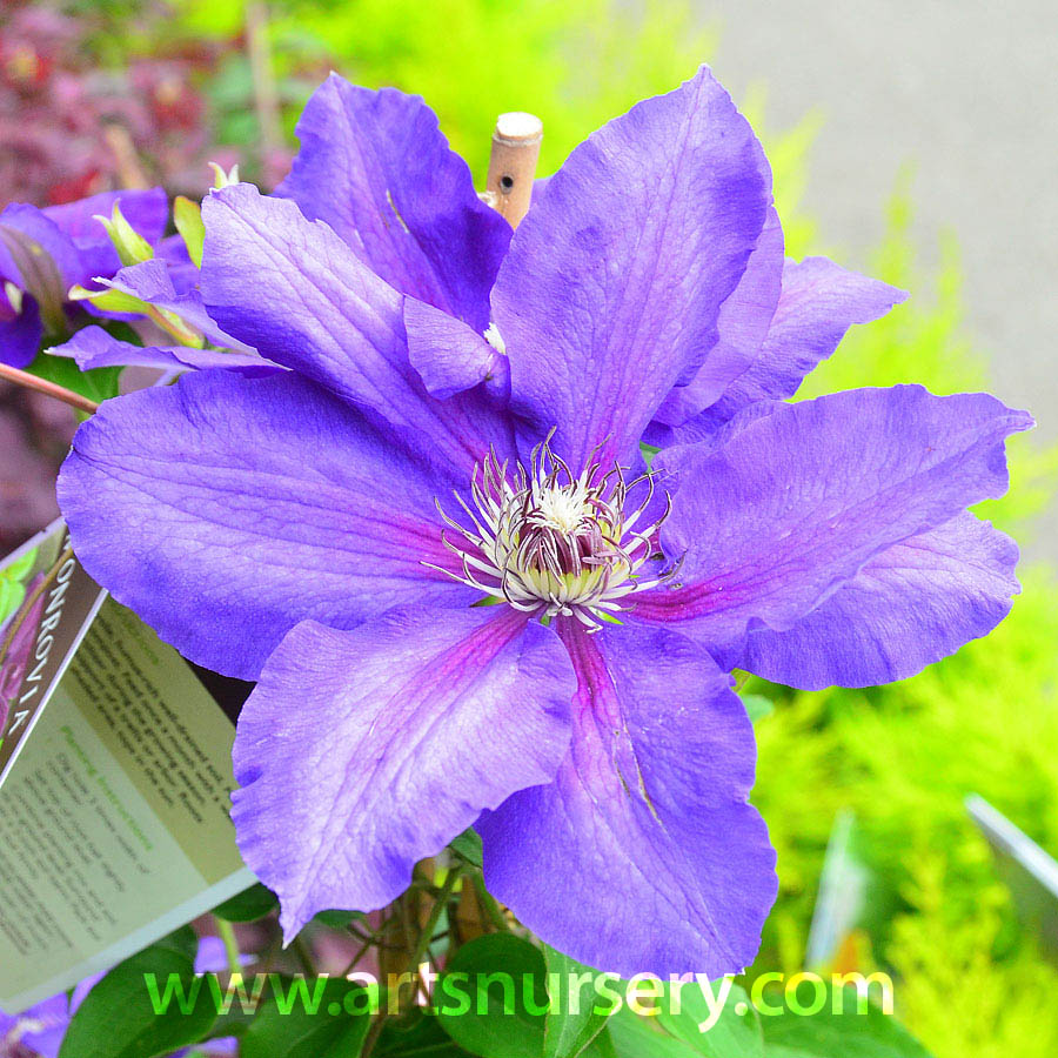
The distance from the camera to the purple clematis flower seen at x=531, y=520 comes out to 11.6 inches.
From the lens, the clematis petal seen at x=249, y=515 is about 11.1 inches away.
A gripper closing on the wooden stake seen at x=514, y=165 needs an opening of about 0.3 inches.
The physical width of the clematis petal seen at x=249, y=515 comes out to 1.8 inches.
